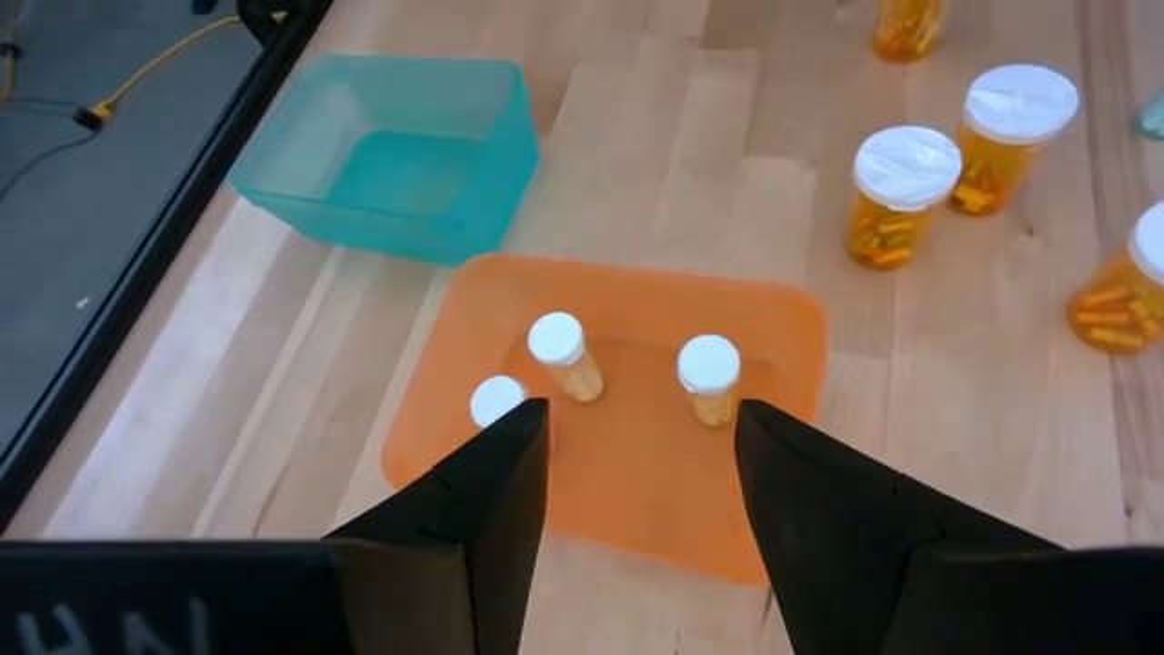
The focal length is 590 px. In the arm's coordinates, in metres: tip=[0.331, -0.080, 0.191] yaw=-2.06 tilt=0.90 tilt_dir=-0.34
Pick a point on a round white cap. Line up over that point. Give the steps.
Round white cap: at (710, 355)
Going straight down, the gripper lands at: (689, 587)
Gap right in the image ≈ 0.019 m
Gap up in the image ≈ 0.085 m
Image right, in the arm's axes = (cos(yaw), sin(yaw)) = (cos(-2.06), sin(-2.06)) = (-0.470, -0.883)
Image up, in the arm's axes = (-sin(yaw), cos(yaw)) = (0.883, -0.470)
Move = gap right · image right + gap up · image up = 0.019 · (-0.470, -0.883) + 0.085 · (0.883, -0.470) = (0.066, -0.057) m
Target = tip + move = (0.331, -0.080) + (0.066, -0.057) = (0.397, -0.137) m
Distance to move = √(0.066² + (-0.057)²) = 0.087 m
Lined up to begin with (within 0.02 m)? 0.087 ≥ 0.02, so no
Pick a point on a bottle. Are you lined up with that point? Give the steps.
Bottle: at (906, 164)
Going straight down, the gripper lands at: (689, 587)
Gap right in the image ≈ 0.121 m
Gap up in the image ≈ 0.172 m
Image right, in the arm's axes = (cos(yaw), sin(yaw)) = (cos(-2.06), sin(-2.06)) = (-0.470, -0.883)
Image up, in the arm's axes = (-sin(yaw), cos(yaw)) = (0.883, -0.470)
Move = gap right · image right + gap up · image up = 0.121 · (-0.470, -0.883) + 0.172 · (0.883, -0.470) = (0.095, -0.188) m
Target = tip + move = (0.331, -0.080) + (0.095, -0.188) = (0.426, -0.268) m
Distance to move = √(0.095² + (-0.188)²) = 0.211 m
Lined up (within 0.02 m)? 0.211 ≥ 0.02, so no
